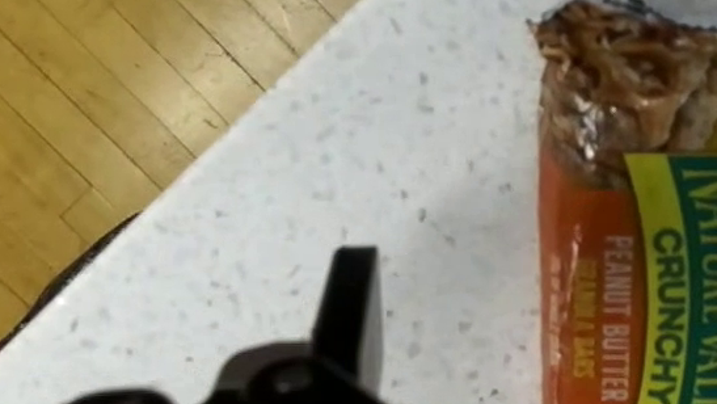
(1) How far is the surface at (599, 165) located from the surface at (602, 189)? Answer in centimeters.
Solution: About 0.4 cm apart.
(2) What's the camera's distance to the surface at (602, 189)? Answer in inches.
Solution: 7.0 in from the camera.
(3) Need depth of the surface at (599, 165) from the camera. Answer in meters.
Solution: Close to 0.177 m.
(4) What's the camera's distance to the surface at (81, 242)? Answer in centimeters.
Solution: Around 109.8 cm.
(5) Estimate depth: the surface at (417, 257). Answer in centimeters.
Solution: The surface at (417, 257) sits about 21.1 cm away.
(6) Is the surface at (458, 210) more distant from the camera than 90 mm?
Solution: Yes.
